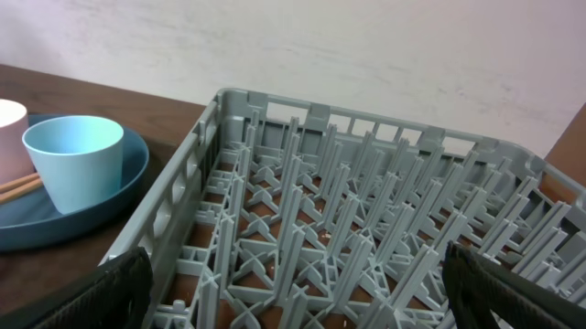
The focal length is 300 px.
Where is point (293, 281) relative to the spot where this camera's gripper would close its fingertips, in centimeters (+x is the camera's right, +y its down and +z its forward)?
(0.3, 7.4, 17.9)

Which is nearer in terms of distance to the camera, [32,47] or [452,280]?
[452,280]

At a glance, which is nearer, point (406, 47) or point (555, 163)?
point (406, 47)

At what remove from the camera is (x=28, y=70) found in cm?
57.6

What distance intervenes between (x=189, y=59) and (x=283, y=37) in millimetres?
182

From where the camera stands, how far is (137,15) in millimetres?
525

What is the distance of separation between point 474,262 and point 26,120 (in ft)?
1.185

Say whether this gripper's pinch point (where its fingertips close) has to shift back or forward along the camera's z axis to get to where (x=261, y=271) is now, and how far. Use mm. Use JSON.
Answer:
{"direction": "forward", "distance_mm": 178}

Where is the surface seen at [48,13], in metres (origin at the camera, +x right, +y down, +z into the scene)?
(-0.434, -0.270, 0.529)

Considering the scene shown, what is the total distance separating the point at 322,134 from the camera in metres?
0.455

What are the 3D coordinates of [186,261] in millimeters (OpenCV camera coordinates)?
(-93, 88, 265)

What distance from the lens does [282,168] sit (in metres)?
0.434

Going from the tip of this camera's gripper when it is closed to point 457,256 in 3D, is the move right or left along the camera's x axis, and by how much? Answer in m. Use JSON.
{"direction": "right", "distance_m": 0.047}

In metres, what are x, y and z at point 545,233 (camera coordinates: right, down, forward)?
(0.315, 0.087, 0.363)

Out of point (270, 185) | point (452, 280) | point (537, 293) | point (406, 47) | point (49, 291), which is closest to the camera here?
point (537, 293)

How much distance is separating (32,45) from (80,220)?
50.9 cm

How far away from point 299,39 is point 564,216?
1.556 feet

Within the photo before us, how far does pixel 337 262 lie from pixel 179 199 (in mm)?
164

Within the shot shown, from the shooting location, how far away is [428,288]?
0.982 feet

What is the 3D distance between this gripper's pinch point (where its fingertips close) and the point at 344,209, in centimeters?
19.8

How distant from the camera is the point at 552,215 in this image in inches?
14.66

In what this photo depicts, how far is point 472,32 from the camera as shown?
20.32 inches

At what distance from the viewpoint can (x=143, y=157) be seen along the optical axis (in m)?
0.334

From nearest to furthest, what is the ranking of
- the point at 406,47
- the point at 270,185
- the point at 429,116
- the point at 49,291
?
the point at 49,291 → the point at 270,185 → the point at 406,47 → the point at 429,116

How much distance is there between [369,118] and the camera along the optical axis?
44.7cm

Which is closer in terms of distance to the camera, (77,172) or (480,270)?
(480,270)

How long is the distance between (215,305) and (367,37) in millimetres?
500
